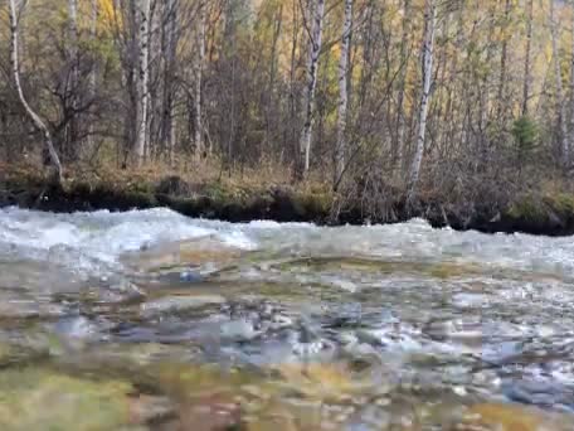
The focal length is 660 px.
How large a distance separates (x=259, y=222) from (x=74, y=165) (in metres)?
3.80

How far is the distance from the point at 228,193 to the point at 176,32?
637cm

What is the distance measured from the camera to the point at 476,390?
350 cm

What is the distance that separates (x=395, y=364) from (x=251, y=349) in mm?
878

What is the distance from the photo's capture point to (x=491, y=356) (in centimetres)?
405

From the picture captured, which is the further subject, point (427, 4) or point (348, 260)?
point (427, 4)

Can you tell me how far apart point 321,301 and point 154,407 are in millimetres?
2402

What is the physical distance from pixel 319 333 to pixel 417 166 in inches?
303

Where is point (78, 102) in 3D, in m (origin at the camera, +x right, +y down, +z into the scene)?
(-4.03, -2.18, 12.67)

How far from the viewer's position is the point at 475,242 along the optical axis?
31.1 ft

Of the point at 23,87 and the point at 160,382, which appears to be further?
the point at 23,87

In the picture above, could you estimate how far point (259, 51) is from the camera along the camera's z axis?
58.4ft

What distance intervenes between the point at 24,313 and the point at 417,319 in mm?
2804

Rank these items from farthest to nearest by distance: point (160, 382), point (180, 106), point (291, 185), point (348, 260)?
point (180, 106) > point (291, 185) > point (348, 260) > point (160, 382)

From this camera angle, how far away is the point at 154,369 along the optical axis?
11.9ft

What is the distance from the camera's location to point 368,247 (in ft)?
28.3

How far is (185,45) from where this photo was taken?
16.8 meters

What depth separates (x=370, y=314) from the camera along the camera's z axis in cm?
492

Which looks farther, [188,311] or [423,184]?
[423,184]

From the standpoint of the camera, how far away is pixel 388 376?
368 centimetres

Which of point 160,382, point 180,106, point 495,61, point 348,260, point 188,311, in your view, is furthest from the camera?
point 495,61

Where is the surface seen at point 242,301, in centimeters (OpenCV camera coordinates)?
(-35, 68, 518)

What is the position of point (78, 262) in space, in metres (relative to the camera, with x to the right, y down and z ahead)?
(-2.08, 0.47, 6.54)
